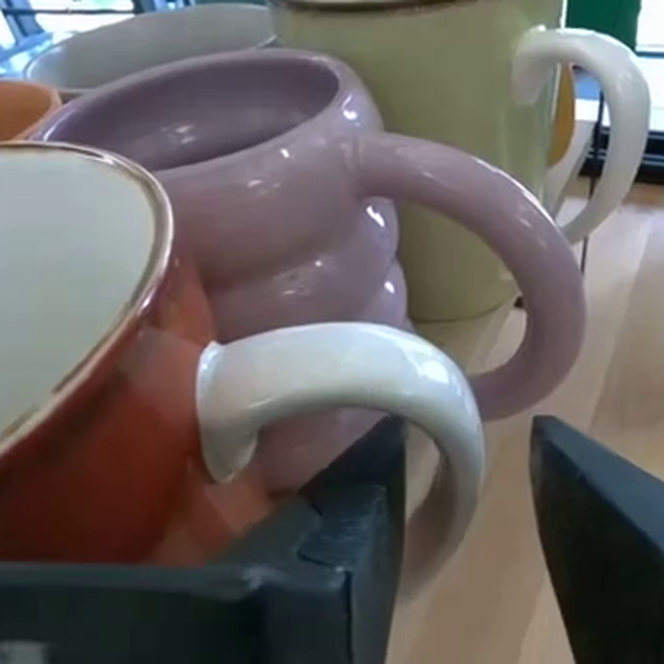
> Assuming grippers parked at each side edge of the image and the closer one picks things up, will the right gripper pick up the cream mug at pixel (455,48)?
yes
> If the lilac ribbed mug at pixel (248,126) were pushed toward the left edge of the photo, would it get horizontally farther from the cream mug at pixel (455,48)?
yes
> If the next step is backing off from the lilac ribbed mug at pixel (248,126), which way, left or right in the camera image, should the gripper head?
right
